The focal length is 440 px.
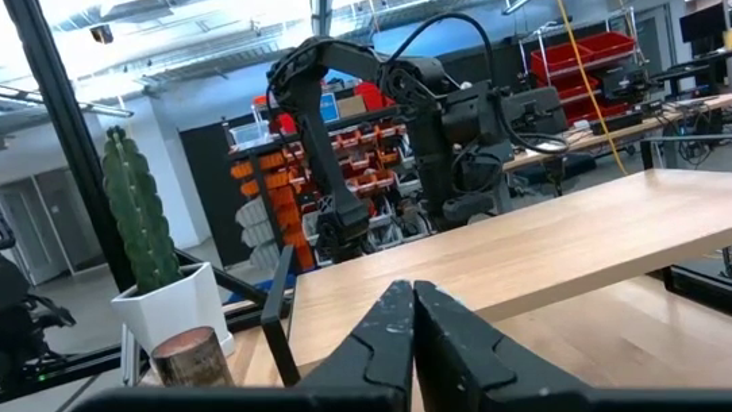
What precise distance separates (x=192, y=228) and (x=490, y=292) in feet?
16.883

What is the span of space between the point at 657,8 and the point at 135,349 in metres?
6.029

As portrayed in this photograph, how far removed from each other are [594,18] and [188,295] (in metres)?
5.598

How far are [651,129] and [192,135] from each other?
13.483 feet

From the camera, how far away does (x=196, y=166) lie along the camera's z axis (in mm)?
4692

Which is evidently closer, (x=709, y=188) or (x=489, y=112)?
(x=709, y=188)

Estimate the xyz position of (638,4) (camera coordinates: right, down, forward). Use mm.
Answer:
(3007, -2222, 4894)

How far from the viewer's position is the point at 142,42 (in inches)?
182.52

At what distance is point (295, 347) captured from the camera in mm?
280

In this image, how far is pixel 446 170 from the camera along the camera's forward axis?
571mm

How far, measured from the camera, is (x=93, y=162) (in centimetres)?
69.0

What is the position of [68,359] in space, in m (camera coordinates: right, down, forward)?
(-0.541, 0.279, 0.778)

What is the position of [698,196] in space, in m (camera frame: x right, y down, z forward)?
(0.268, -0.008, 0.351)

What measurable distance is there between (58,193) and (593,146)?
5.271m

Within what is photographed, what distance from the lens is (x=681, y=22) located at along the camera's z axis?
4.737 m

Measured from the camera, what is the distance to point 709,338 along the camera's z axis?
0.401 meters

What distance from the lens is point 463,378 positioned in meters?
0.063

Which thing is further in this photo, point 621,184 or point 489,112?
point 489,112

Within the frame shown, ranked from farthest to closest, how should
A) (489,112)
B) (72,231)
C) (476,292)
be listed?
(72,231)
(489,112)
(476,292)

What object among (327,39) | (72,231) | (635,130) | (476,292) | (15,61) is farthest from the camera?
(72,231)

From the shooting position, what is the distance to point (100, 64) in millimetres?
4627

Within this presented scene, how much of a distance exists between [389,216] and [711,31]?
453.6 cm

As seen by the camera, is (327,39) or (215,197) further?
(215,197)
